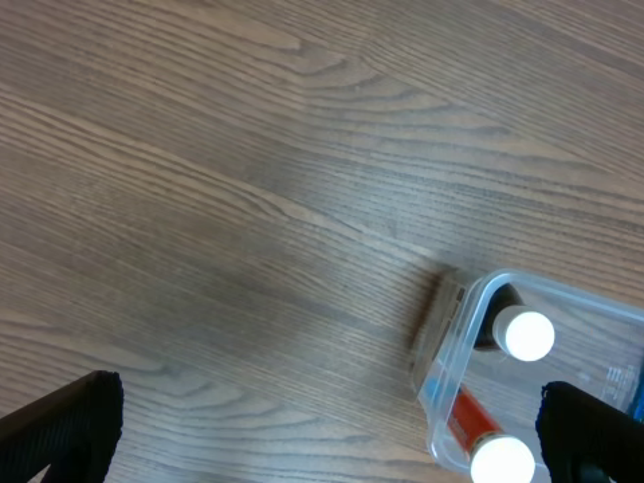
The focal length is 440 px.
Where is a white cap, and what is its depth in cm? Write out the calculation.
Location: (502, 456)
Endpoints: (470, 458), (533, 458)
Apparent size = 533 - 470 = 63 px
True size ≈ 3.4 cm
Depth = focal length × true size / apparent size = 440 × 3.4 / 63 = 23.7 cm
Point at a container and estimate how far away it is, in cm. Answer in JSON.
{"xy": [609, 330], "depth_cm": 37.8}
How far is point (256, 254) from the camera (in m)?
0.352
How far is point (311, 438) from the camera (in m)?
0.365
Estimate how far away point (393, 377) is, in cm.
36.6
